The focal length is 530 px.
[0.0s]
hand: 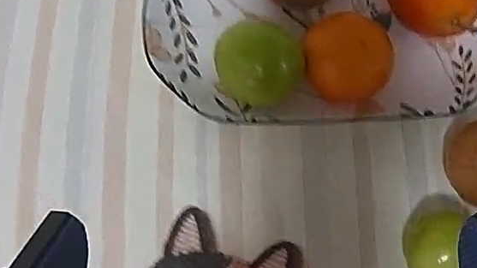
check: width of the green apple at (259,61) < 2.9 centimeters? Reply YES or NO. NO
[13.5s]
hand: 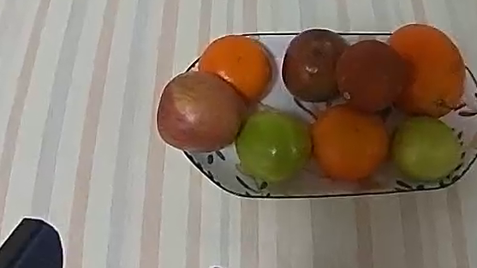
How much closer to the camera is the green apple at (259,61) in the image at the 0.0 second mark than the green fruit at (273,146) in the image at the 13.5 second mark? 6.5 centimeters
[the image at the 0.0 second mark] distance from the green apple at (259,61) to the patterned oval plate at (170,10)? 9.3 centimeters
